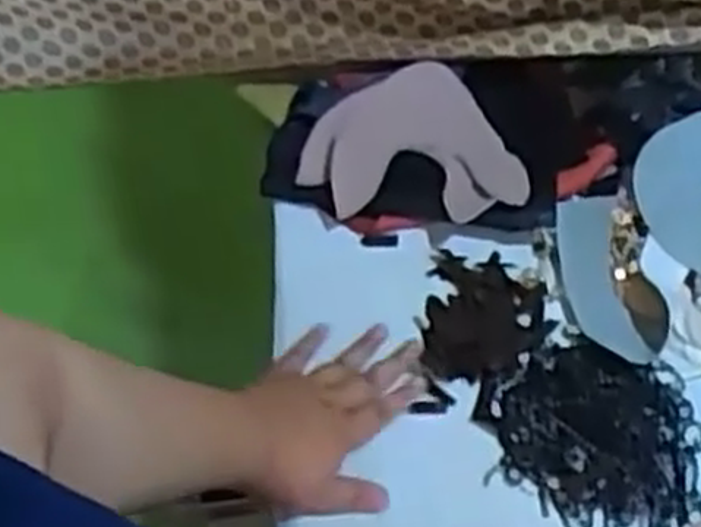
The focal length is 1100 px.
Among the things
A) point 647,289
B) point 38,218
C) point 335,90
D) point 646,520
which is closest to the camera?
point 646,520

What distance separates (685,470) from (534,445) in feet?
0.378

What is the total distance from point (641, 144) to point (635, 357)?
7.58 inches

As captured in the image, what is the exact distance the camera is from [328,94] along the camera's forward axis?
3.230 ft

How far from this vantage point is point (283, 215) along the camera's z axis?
0.957m

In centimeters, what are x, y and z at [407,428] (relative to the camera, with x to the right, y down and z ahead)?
(4.2, 12.2, 81.5)

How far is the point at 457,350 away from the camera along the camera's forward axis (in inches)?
33.62

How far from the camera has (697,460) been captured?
81.5 centimetres

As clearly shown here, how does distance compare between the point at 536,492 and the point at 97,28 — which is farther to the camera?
the point at 97,28

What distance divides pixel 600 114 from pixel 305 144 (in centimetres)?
28.2

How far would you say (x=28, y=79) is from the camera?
1064 millimetres

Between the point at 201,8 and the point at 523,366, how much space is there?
47.4 cm

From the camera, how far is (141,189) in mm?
1167

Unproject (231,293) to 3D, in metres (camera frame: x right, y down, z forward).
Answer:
(-0.135, 0.034, 1.278)

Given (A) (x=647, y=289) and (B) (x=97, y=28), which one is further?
(B) (x=97, y=28)

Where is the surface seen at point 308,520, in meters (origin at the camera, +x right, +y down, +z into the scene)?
(-0.029, 0.176, 0.760)

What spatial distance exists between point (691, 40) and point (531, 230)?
0.269 meters

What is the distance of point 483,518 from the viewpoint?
77.8cm

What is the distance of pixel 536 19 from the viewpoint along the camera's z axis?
3.493ft

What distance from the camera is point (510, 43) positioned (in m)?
1.022

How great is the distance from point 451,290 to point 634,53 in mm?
293

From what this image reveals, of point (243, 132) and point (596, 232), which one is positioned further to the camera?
point (243, 132)

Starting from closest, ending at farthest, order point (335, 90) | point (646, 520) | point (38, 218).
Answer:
point (646, 520) → point (335, 90) → point (38, 218)
